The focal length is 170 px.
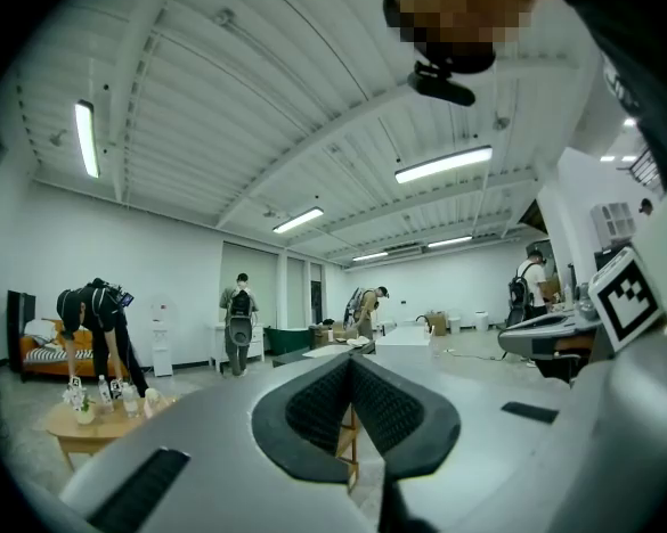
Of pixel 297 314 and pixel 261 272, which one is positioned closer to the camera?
pixel 261 272

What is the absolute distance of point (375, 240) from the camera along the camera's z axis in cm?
480.8

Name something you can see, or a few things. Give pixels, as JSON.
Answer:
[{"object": "rack", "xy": [348, 434]}]

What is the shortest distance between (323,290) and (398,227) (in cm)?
304.5

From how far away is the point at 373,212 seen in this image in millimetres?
3134

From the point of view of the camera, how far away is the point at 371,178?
2311 millimetres

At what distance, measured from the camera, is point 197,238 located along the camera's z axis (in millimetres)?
2913

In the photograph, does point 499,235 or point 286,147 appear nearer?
point 286,147

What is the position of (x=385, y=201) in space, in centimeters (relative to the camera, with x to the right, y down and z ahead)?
(91.2, -116.7, 286.0)

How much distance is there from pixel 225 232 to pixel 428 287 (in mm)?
5708

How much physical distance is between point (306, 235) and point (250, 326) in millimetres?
2539

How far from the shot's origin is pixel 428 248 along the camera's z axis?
4.88 meters

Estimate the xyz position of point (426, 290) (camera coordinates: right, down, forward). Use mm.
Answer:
(2940, 766, 4947)

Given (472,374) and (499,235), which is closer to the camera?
(472,374)

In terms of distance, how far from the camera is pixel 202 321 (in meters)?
2.70

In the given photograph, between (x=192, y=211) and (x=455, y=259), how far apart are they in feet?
22.02

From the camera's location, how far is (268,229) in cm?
384.3

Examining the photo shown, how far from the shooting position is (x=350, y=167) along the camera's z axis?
6.958ft
